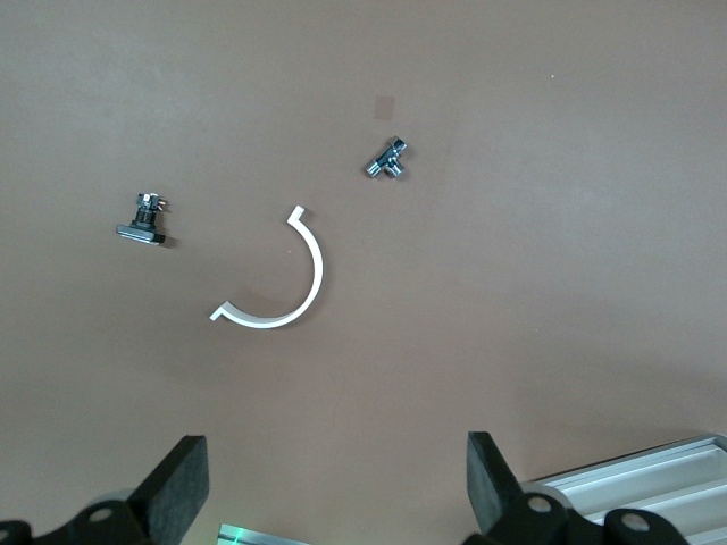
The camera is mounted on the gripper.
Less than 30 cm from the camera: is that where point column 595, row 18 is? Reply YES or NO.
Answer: NO.
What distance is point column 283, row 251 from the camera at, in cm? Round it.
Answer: 59 cm.
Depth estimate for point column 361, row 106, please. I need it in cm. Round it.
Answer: 56 cm.
